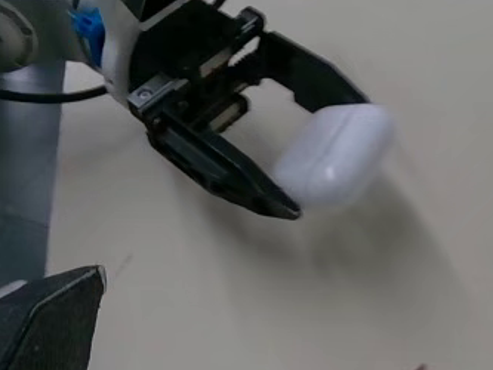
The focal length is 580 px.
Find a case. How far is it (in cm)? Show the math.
Position in the image: (336, 151)
Endpoints: (297, 203), (376, 105)
Size in the image = √((376 − 297)² + (203 − 105)²) = 126 px
True size ≈ 5.5 cm
Depth = focal length × true size / size in the image = 580 × 5.5 / 126 = 25.3 cm
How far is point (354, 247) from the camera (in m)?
0.272
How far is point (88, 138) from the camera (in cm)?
37.5
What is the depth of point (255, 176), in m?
0.241
